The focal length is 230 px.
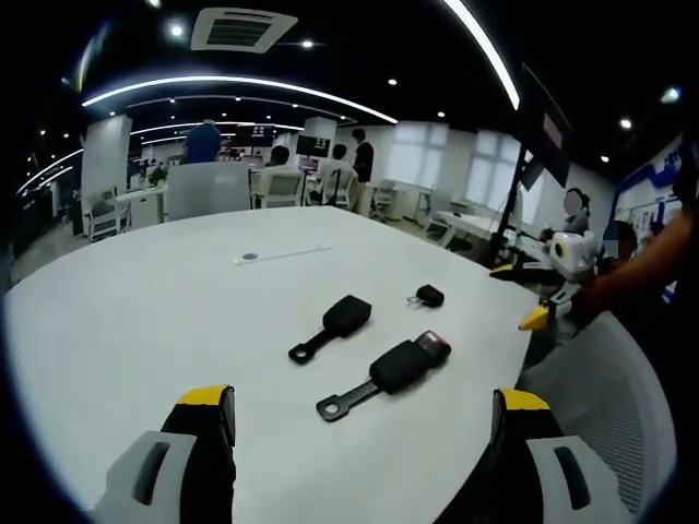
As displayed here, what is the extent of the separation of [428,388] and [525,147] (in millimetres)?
976

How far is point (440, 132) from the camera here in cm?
360.8

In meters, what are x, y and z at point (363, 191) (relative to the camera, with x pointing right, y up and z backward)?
(0.028, 1.398, -3.434)

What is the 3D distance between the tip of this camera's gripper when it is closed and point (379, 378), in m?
0.155

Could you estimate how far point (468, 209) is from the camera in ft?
11.150

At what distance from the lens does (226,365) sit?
0.247 meters

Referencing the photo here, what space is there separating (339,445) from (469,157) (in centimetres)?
440.4

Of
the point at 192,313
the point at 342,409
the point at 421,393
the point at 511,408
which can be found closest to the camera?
the point at 511,408

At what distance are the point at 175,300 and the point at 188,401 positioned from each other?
0.372 m

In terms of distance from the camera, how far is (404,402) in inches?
9.78

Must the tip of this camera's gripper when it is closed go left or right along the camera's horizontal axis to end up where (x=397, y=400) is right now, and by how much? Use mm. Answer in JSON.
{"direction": "right", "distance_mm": 39}

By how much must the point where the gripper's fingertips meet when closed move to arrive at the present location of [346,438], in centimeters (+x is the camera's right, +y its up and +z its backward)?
(-1.8, -10.2, -8.2)

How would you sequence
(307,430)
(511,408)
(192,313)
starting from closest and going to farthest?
1. (511,408)
2. (307,430)
3. (192,313)

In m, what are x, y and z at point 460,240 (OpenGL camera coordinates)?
(1.031, 0.419, -2.234)

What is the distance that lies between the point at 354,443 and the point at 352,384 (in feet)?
0.264

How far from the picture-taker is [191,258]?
0.479 metres

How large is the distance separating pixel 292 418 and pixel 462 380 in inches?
9.16

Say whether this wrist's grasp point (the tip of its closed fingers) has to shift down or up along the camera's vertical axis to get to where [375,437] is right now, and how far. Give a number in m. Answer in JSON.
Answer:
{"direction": "down", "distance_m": 0.105}

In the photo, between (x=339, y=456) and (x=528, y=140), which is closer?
(x=339, y=456)

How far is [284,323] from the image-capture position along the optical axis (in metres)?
0.345

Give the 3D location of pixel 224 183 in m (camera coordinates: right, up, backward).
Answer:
(-0.681, 0.483, -0.932)

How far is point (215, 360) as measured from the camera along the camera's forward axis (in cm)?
24.7

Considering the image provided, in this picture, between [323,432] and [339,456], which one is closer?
[339,456]

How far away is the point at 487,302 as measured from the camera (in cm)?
51.8

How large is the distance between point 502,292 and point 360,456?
1.994 ft

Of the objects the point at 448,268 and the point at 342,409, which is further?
the point at 448,268

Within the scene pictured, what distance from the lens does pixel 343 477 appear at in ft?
0.513
